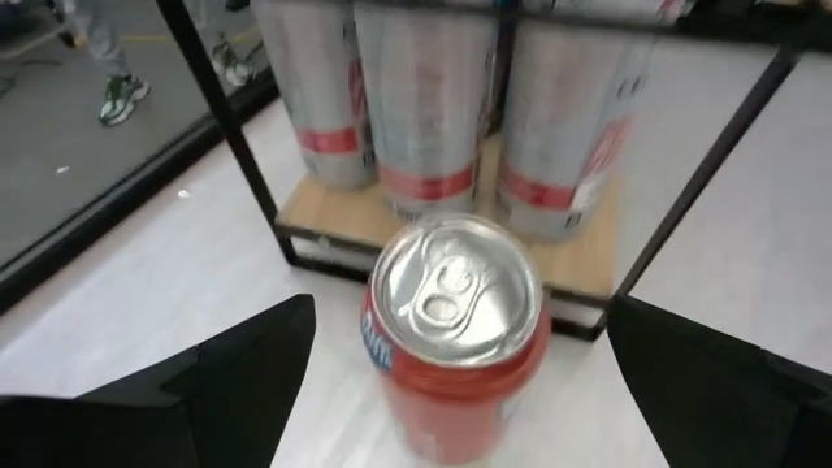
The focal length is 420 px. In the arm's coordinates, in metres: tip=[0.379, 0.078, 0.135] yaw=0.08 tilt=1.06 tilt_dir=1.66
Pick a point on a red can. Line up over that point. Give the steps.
Red can: at (454, 339)
Spot straight below the gripper: (455, 337)
Offset right in the picture ≈ 0.000 m
Offset up in the picture ≈ -0.001 m
Picture right, in the arm's axes = (cos(yaw), sin(yaw)) = (cos(0.08), sin(0.08)) = (0.997, 0.080)
Picture up, in the arm's axes = (-sin(yaw), cos(yaw)) = (-0.080, 0.997)
Move = offset right × picture right + offset up × picture up = 0.000 × (0.997, 0.080) + (-0.001) × (-0.080, 0.997) = (0.000, -0.001) m
Goal = tip + move = (0.379, 0.078) + (0.000, -0.001) = (0.379, 0.077) m
Distance to move = √(0.000² + (-0.001)²) = 0.001 m
Already lined up (within 0.02 m)? 0.001 < 0.02, so yes
